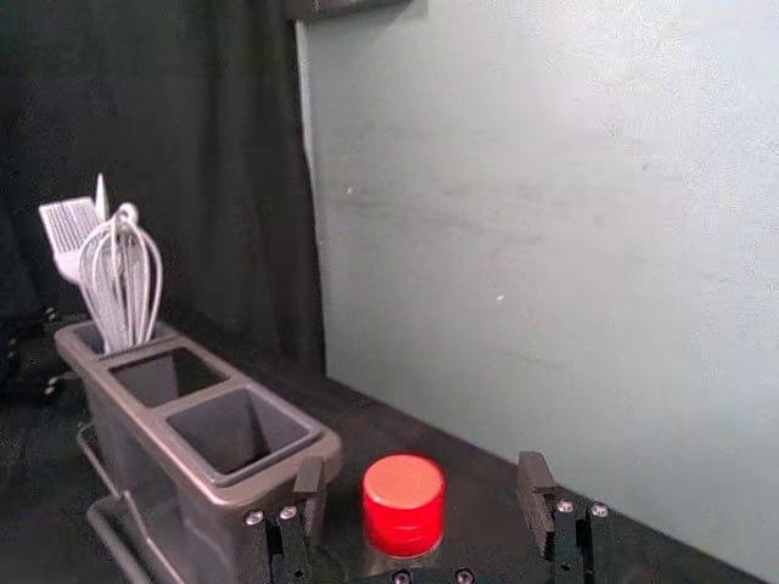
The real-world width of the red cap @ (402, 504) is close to 3 centimeters.
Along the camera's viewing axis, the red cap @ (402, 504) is 16 centimeters out.
